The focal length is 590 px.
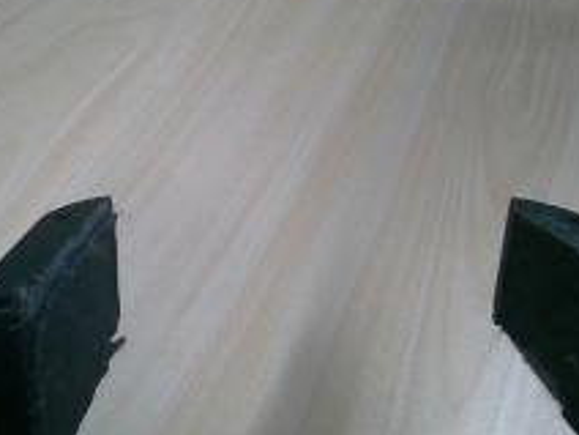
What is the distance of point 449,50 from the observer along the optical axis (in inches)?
10.77

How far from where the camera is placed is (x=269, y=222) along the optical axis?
200 mm

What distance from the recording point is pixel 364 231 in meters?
0.20

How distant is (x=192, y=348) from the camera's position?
0.17 metres

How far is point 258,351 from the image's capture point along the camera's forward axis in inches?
6.73

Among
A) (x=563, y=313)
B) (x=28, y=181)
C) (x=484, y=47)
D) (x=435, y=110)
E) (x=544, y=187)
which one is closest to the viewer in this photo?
(x=563, y=313)

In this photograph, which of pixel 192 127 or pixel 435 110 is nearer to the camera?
pixel 192 127

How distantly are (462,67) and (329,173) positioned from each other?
9.5 cm

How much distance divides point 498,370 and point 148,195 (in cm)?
12.3

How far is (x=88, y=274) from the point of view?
0.277 ft

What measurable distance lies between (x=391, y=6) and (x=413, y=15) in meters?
0.01

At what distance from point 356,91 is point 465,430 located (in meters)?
0.14

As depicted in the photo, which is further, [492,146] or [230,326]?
[492,146]

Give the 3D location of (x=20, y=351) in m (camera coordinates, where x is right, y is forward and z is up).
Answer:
(-0.031, 0.066, -0.015)

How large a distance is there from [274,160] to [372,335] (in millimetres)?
75

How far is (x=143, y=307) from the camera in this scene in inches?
6.90

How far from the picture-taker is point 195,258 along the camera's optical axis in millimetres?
188

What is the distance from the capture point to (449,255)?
200mm

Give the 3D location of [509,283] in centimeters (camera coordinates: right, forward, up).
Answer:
(3.6, 10.0, -1.1)

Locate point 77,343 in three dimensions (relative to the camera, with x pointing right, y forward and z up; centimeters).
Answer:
(-2.9, 8.1, -1.7)

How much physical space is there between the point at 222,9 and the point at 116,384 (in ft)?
0.60

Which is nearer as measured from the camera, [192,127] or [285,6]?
[192,127]

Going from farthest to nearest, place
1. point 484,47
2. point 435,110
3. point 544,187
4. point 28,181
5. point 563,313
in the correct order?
point 484,47, point 435,110, point 544,187, point 28,181, point 563,313
